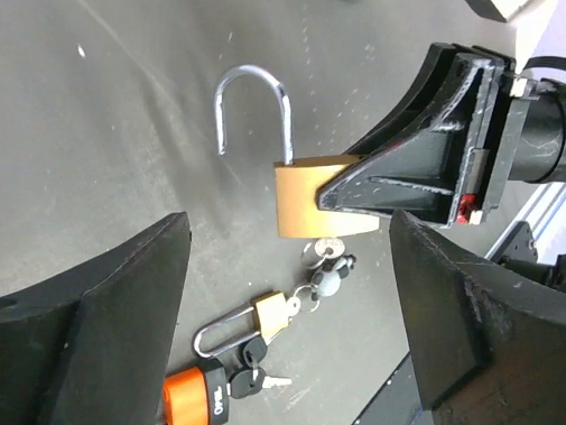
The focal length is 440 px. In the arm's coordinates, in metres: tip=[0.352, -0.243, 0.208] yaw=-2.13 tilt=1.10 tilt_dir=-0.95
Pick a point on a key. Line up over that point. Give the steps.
Key: at (271, 381)
Spot straight below the gripper: (130, 216)
Offset right in the picture ≈ 0.124 m
Offset up in the picture ≈ -0.140 m
Picture right, in the arm's axes = (cos(yaw), sin(yaw)) = (cos(-2.13), sin(-2.13)) = (-0.531, -0.848)
Picture up, in the arm's axes = (-sin(yaw), cos(yaw)) = (0.848, -0.531)
Move = offset right × picture right + offset up × picture up = 0.124 × (-0.531, -0.848) + (-0.140) × (0.848, -0.531) = (-0.185, -0.031) m
Goal = tip + move = (0.352, -0.243) + (-0.185, -0.031) = (0.167, -0.274) m
Length of the move = √((-0.185)² + (-0.031)²) = 0.188 m
Already lined up (within 0.02 m)? 0.188 ≥ 0.02, so no
